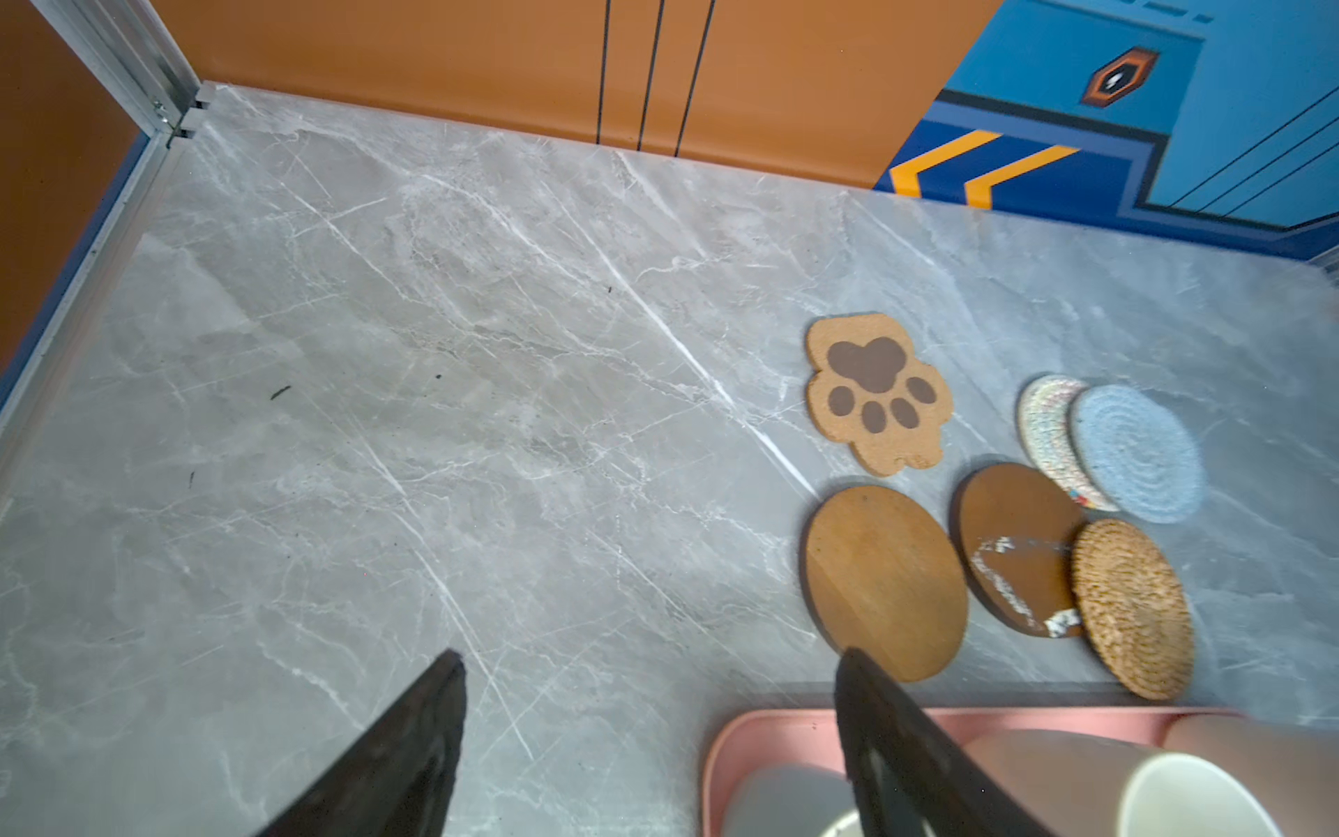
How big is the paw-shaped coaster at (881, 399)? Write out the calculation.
Real size ≈ 12.5 cm
Opposite edges: (877, 314), (882, 476)
Size in pixels = √((882 − 877)² + (476 − 314)²) = 162 px
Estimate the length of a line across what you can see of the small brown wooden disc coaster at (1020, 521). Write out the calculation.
Real size ≈ 10.8 cm
Opposite edges: (1015, 628), (1021, 465)
Size in pixels = √((1021 − 1015)² + (628 − 465)²) = 163 px
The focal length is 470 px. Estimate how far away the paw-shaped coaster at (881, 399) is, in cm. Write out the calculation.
Depth = focal length × real size / size in pixels = 470 × 12.5 / 162 = 36.3 cm
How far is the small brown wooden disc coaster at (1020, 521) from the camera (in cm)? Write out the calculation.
Depth = focal length × real size / size in pixels = 470 × 10.8 / 163 = 31.1 cm
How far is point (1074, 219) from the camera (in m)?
0.508
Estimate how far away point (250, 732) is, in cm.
22.4
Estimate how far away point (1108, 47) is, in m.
0.361
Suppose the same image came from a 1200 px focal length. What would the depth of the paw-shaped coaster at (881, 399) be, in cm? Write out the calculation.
Depth = focal length × real size / size in pixels = 1200 × 12.5 / 162 = 92.6 cm
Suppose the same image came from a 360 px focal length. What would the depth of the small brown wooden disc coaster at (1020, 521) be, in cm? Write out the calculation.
Depth = focal length × real size / size in pixels = 360 × 10.8 / 163 = 23.9 cm
